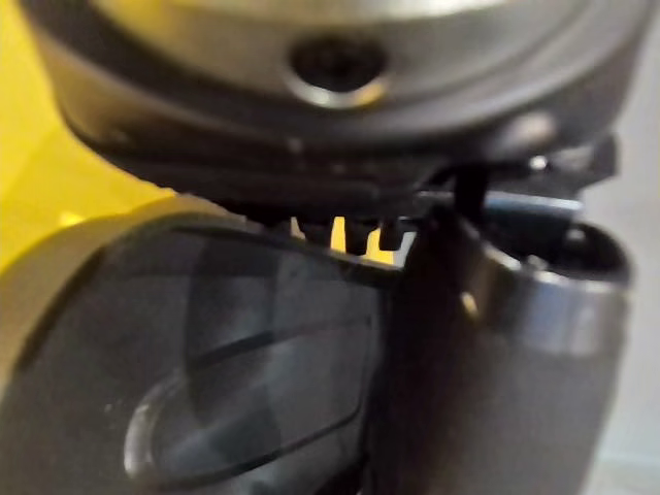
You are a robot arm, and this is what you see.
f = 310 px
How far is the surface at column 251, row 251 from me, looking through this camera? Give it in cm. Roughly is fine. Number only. 12
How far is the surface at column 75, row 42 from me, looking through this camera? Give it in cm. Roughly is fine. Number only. 4
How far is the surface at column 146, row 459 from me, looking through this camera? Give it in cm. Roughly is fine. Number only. 7
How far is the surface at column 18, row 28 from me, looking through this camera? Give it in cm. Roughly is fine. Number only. 7
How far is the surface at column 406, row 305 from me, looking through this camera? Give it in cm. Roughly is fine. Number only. 6
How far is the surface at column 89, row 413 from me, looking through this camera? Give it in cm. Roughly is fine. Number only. 7
